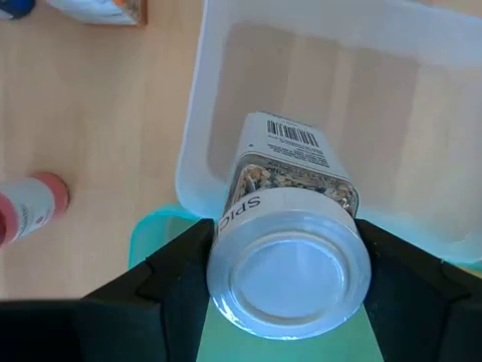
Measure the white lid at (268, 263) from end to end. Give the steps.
True size ~ 4.2 cm
Endpoints: (209, 263), (369, 263)
Apparent size = 369 - 209 = 160 px
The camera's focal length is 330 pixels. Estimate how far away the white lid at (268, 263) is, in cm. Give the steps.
Depth = focal length * true size / apparent size = 330 * 4.2 / 160 = 8.7 cm
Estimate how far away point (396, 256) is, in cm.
7.7
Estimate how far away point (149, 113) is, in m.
0.226
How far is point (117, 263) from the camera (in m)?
0.244
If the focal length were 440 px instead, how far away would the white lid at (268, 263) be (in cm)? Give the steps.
Depth = focal length * true size / apparent size = 440 * 4.2 / 160 = 11.6 cm
